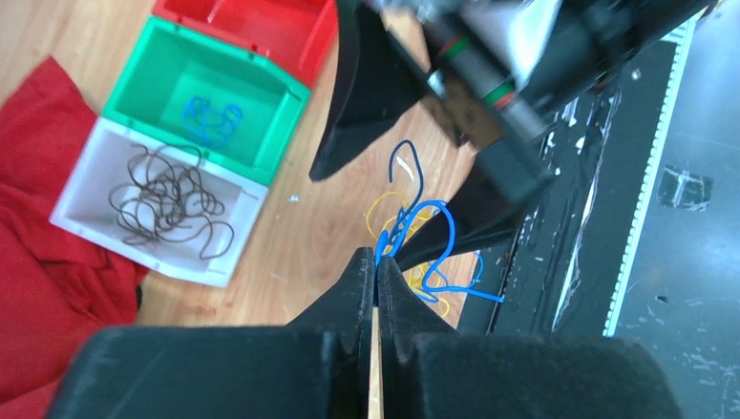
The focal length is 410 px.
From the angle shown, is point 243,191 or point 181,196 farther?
point 181,196

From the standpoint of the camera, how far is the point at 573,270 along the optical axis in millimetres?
460

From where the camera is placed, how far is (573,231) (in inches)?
18.37

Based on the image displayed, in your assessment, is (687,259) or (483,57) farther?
(687,259)

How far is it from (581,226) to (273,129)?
0.36 metres

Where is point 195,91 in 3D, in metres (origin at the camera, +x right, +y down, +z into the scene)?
(-0.215, -0.146, 0.508)

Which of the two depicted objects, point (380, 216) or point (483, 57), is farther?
point (380, 216)

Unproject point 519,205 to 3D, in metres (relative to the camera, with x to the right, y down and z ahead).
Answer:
(0.051, -0.001, 0.140)

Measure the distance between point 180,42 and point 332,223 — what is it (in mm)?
263

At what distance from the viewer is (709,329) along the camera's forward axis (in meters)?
0.44

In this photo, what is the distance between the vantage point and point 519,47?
128mm

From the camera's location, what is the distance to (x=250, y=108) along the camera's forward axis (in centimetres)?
50.2

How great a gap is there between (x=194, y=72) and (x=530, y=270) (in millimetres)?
469

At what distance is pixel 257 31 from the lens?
0.51 metres

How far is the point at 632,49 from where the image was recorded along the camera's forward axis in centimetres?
16.6

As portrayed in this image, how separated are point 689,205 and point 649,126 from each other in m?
0.10

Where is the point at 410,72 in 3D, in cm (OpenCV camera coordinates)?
(2.0, -6.9, 20.8)

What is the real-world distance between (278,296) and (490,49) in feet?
1.33

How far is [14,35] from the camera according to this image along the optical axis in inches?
20.97

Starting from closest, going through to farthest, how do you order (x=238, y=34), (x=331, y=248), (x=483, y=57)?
(x=483, y=57) → (x=331, y=248) → (x=238, y=34)

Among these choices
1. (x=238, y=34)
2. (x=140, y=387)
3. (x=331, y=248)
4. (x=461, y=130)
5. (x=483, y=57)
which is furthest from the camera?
(x=238, y=34)

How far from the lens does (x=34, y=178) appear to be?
47.2cm

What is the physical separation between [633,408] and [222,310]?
501 millimetres
